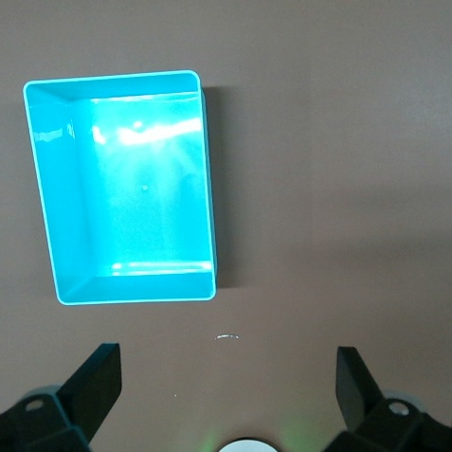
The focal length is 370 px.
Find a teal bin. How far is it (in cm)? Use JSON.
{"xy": [119, 141], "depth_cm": 59.9}
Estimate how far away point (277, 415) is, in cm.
69.4
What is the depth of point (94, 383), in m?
0.126
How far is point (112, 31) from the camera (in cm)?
56.6
